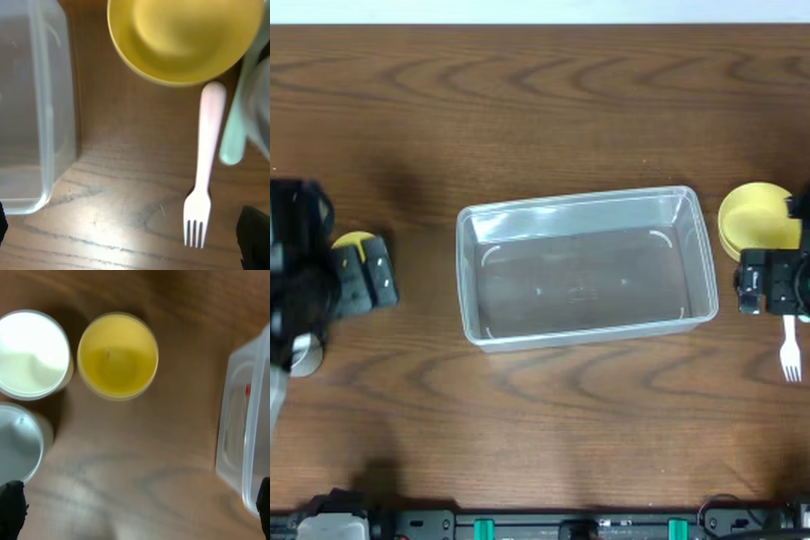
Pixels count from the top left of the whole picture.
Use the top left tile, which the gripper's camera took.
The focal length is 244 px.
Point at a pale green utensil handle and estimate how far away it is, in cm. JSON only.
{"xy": [236, 135], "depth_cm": 22.5}
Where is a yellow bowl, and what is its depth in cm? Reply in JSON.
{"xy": [185, 37], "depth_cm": 23.0}
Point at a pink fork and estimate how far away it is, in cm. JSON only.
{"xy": [203, 165], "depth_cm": 23.4}
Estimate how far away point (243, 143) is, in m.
0.226
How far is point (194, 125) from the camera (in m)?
0.238
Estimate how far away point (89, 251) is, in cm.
26.7
